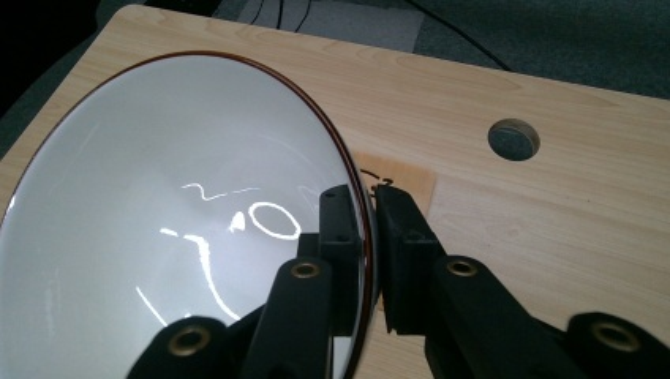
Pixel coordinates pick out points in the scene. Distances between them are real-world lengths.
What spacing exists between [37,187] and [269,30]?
0.35m

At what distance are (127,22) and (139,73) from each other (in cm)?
43.9

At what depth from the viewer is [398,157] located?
0.35 meters

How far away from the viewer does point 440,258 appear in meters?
0.07

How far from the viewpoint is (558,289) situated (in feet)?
0.95

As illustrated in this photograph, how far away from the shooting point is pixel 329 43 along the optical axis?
0.42 metres

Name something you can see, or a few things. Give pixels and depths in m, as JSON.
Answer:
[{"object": "small brown coaster", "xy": [403, 179], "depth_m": 0.338}]

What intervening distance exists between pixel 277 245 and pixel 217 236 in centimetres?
3.4

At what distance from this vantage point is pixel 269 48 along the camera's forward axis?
1.410 feet

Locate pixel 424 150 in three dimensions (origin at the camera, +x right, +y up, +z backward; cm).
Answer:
(9.2, 3.9, -35.2)

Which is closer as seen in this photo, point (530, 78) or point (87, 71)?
point (530, 78)

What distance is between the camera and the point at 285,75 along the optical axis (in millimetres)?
410

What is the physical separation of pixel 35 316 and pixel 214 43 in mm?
380

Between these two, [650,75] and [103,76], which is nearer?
[103,76]

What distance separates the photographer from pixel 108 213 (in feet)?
0.56

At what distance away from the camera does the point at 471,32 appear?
128.6 cm

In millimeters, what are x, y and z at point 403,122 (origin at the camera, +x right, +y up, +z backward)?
(74, 71, -368)

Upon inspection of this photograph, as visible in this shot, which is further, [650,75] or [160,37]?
[650,75]
